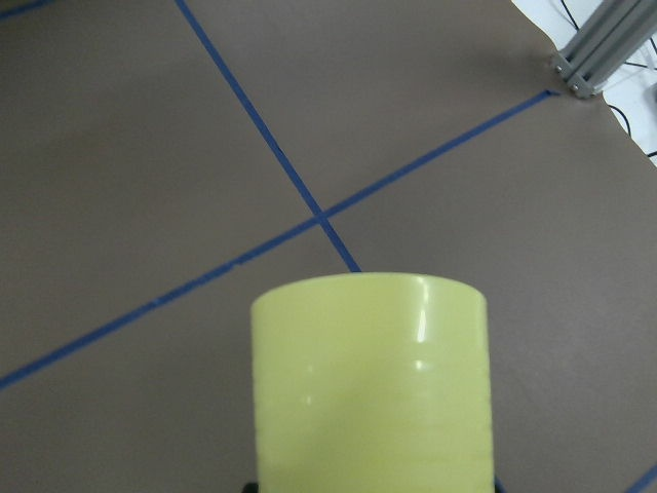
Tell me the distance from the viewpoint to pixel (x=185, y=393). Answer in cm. Roughly 43.2 centimetres from the viewpoint.
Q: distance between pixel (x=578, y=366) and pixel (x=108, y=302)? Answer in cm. My estimate is 47.3 centimetres.
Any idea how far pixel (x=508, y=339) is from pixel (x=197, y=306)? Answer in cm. Roughly 31.5 centimetres.
